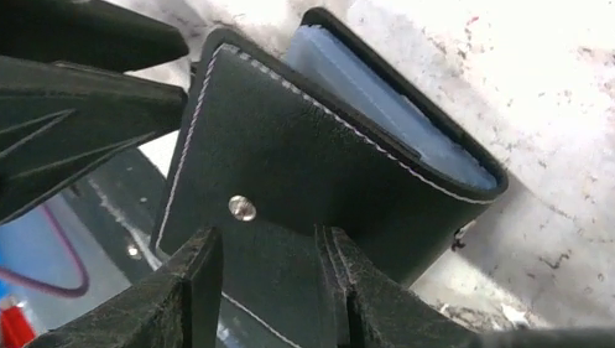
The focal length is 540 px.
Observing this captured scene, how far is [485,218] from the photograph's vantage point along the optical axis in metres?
0.141

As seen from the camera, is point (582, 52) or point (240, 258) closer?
point (582, 52)

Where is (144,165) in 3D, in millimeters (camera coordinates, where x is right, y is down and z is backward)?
(-87, -5, -283)

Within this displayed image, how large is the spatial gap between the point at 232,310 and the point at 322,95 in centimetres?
17.6

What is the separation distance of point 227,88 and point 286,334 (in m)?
0.093

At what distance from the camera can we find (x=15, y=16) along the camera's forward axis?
0.164m

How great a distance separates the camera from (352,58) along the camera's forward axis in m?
0.147

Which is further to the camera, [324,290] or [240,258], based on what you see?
[240,258]

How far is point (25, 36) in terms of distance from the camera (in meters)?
0.171

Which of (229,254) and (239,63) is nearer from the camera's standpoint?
(239,63)

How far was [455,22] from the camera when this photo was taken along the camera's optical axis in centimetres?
12.6

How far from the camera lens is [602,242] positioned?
4.76 inches

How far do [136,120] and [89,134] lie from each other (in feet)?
0.051

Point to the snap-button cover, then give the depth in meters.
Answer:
[287,155], 0.138 meters

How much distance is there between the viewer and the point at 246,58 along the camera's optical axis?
12.7cm

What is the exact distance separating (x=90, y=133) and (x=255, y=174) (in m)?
0.059

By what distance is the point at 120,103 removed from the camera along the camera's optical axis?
0.159 metres

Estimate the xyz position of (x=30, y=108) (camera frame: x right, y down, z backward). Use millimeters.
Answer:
(-80, -19, -151)
